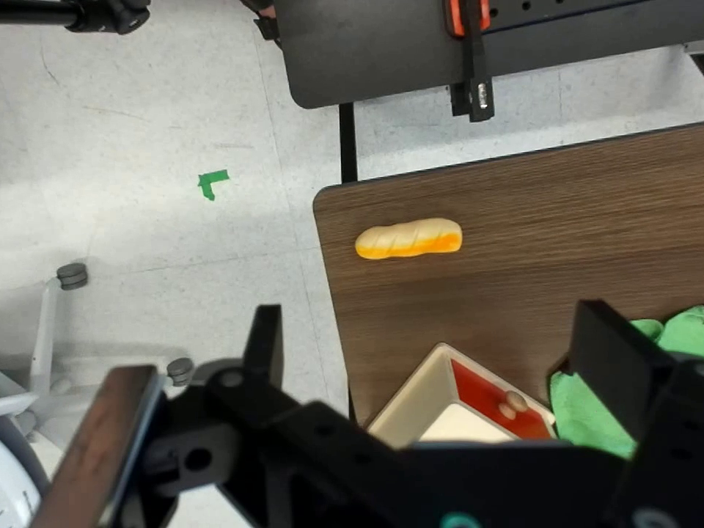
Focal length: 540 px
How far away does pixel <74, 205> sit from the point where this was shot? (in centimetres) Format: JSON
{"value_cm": 131.3}
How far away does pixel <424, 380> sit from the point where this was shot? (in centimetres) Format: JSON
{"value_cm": 56.4}
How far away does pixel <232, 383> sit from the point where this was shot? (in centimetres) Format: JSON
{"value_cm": 11.1}
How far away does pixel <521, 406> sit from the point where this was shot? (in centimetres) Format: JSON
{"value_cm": 53.5}
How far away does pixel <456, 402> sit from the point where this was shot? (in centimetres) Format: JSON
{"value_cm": 48.3}
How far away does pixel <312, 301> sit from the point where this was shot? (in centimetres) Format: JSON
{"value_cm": 135.1}
